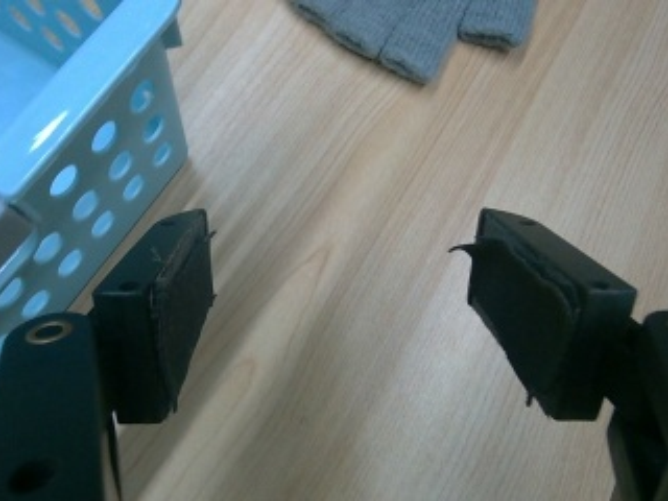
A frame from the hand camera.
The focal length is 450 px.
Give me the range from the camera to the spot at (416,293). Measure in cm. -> Roughly 16.7 cm.
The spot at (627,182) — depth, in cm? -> About 19.4 cm.
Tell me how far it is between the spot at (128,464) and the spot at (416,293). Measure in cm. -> 11.1 cm
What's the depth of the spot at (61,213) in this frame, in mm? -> It's roughly 113 mm from the lens.
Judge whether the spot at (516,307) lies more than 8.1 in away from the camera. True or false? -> false
